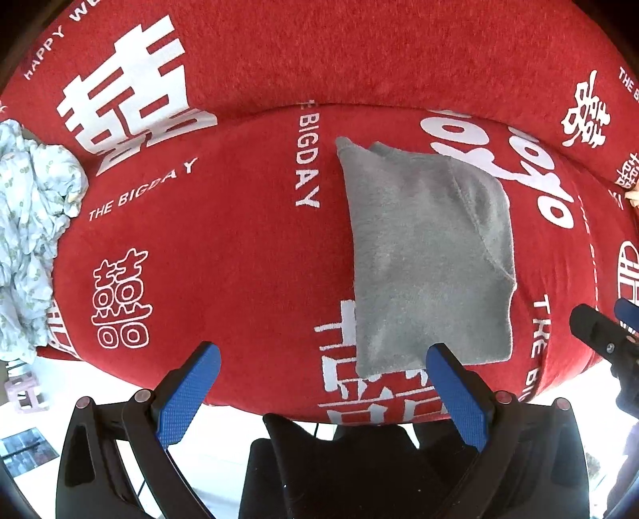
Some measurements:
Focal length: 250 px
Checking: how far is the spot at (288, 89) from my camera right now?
Roughly 11.8 inches from the viewpoint.
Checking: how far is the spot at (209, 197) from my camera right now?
Roughly 13.6 inches from the viewpoint.
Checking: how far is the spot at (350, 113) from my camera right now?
Roughly 13.9 inches from the viewpoint.
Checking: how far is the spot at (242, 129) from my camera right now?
Roughly 14.3 inches from the viewpoint.
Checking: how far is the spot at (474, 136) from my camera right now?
Roughly 12.9 inches from the viewpoint.
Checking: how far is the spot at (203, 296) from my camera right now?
Roughly 12.7 inches from the viewpoint.
